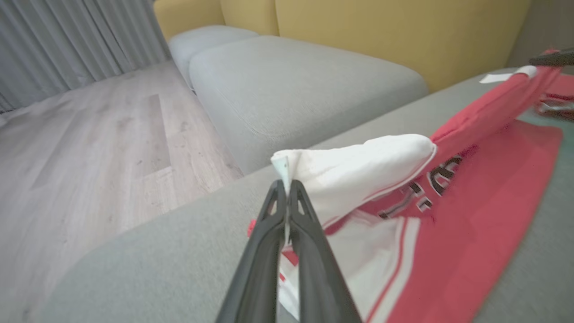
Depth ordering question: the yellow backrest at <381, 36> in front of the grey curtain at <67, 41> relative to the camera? Yes.
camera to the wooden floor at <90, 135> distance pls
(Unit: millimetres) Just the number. 1435
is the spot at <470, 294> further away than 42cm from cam No.
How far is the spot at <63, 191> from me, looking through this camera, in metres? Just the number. 1.004
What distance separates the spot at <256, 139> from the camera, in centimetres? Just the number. 51.4
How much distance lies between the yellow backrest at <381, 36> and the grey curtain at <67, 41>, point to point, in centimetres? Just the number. 335.9
